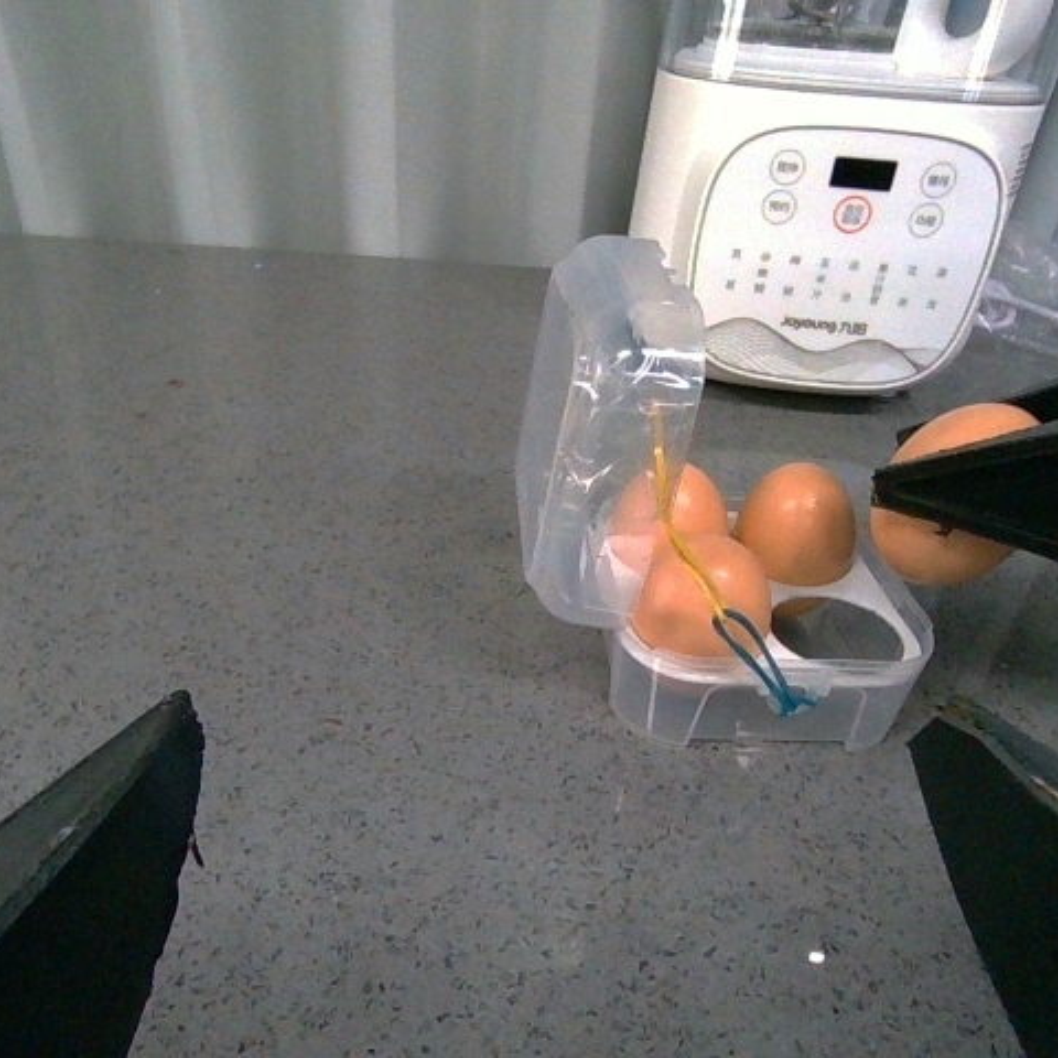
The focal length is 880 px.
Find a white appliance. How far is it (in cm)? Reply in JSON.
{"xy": [836, 155], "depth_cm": 43.8}
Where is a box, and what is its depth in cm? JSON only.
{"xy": [620, 353], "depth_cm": 21.8}
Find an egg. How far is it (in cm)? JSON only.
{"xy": [929, 552], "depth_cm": 25.9}
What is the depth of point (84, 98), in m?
0.69
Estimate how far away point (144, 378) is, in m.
0.50
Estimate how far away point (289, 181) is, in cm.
72.1
